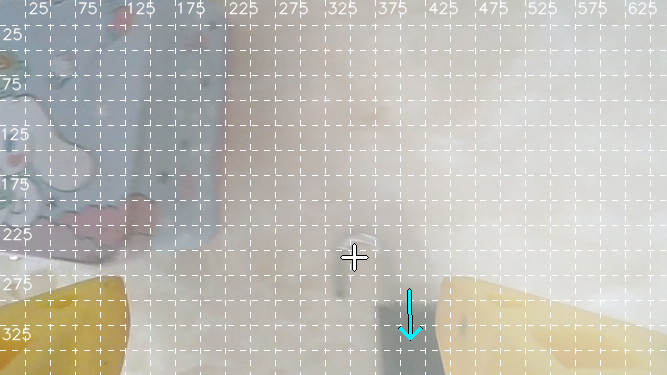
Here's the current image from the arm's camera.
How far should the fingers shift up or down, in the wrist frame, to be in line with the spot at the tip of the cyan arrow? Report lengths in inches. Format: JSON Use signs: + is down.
{"down_in": 3.6}
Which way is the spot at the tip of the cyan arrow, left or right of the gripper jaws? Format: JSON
{"result": "right"}
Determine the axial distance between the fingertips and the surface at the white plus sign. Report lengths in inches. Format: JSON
{"result_in": 4.1}
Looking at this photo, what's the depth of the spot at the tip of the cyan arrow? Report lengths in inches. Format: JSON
{"result_in": 7.7}
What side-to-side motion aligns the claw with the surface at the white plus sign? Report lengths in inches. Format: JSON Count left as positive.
{"left_in": -1.3}
